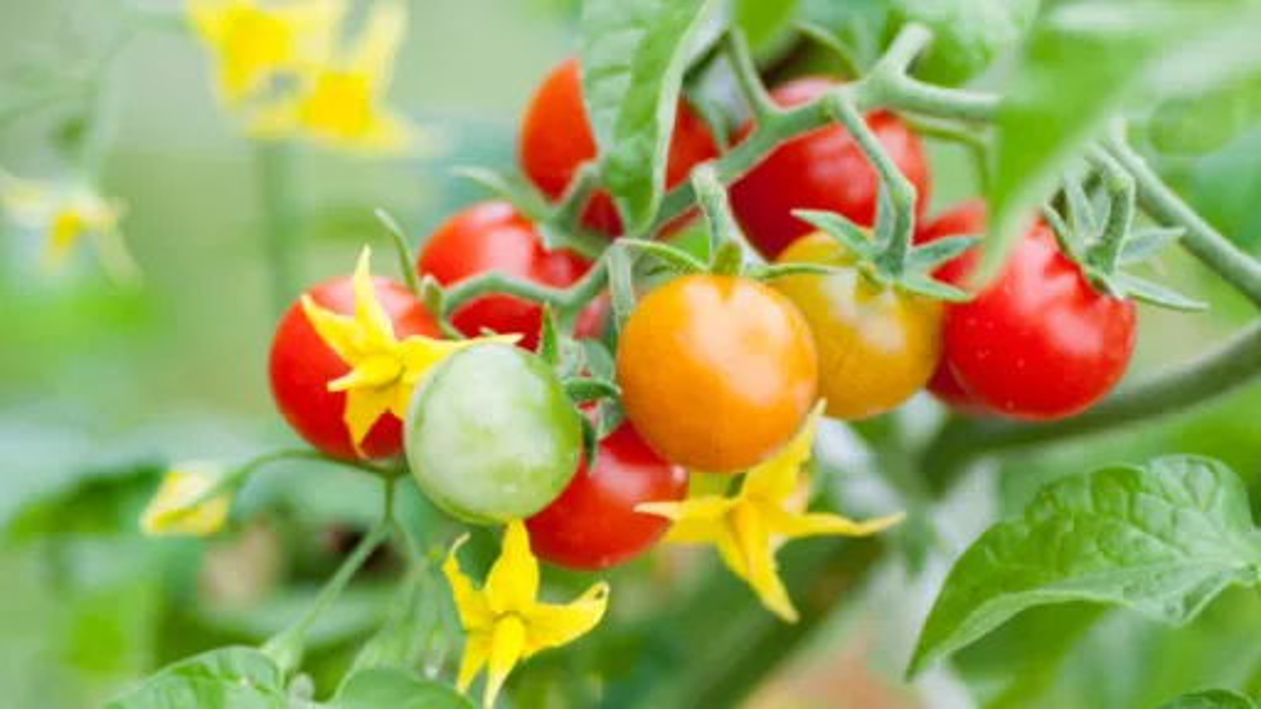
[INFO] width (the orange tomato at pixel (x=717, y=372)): 1 inch
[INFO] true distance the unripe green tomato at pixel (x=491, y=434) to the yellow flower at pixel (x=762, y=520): 2 inches
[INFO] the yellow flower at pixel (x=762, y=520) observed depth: 13 inches
